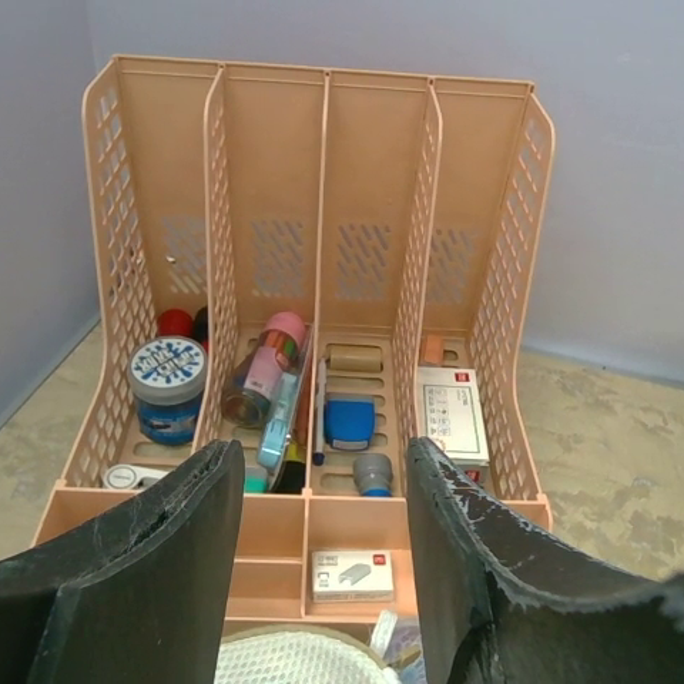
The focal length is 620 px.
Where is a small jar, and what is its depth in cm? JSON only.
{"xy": [167, 366], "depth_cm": 49.7}
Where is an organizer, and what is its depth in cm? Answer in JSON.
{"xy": [294, 146], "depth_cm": 50.3}
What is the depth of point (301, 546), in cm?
41.1
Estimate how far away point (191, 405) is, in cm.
50.1
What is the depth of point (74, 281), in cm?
65.0
